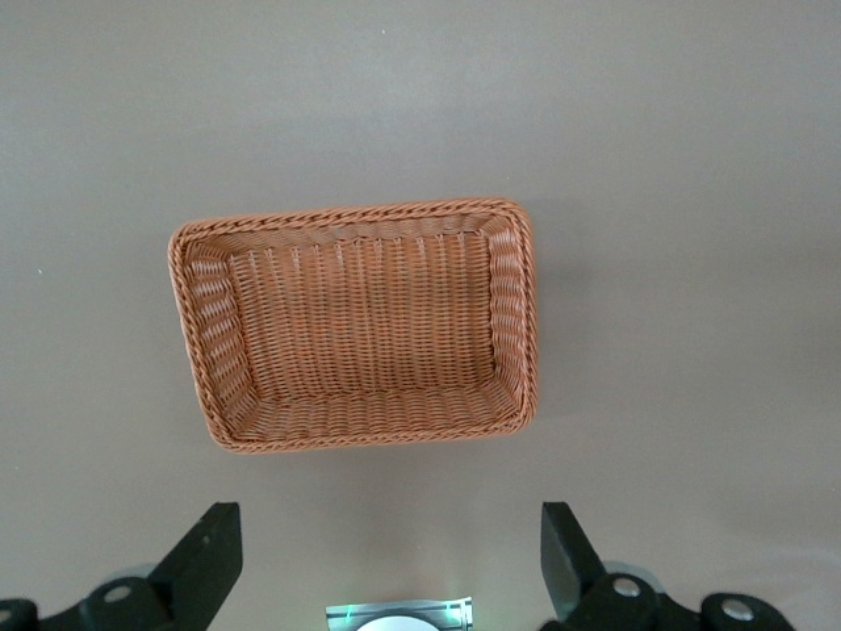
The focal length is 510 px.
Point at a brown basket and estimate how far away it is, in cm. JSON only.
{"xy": [348, 217], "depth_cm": 46.8}
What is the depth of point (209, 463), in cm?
59.7
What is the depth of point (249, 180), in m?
0.510
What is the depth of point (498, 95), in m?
0.492
